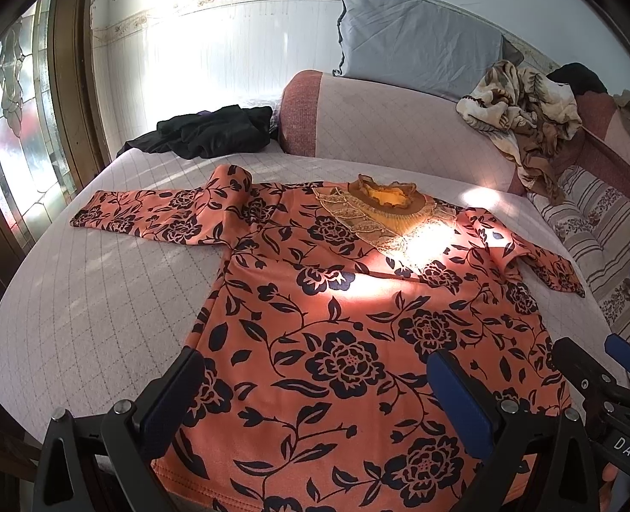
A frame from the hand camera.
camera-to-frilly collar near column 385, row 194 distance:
49.6cm
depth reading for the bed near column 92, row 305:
25.5cm
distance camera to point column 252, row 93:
82.4cm
